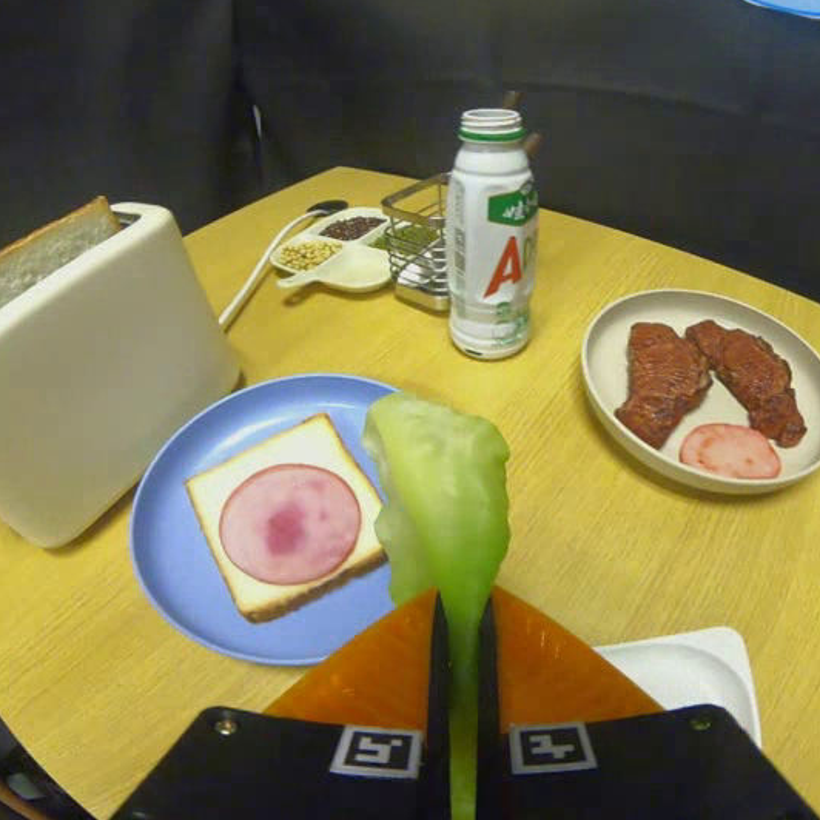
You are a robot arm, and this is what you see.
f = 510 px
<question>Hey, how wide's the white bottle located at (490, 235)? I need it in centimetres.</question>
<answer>5.9 cm.</answer>
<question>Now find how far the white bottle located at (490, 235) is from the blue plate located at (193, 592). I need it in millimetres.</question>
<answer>302 mm.</answer>
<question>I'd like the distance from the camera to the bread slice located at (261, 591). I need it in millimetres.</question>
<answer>223 mm.</answer>
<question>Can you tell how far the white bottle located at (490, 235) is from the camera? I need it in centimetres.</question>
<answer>30.4 cm.</answer>
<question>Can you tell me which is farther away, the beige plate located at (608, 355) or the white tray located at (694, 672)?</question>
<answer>The beige plate.</answer>
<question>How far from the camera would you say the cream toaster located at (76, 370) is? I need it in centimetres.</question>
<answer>22.8 cm.</answer>
